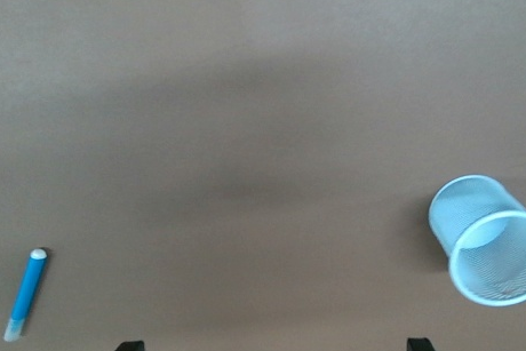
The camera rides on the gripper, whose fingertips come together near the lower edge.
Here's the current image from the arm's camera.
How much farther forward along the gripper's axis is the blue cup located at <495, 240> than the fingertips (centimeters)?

28.0 centimetres

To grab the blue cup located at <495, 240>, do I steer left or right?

Right

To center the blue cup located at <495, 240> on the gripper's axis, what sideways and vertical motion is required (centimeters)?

20.5 centimetres right / 2.8 centimetres down

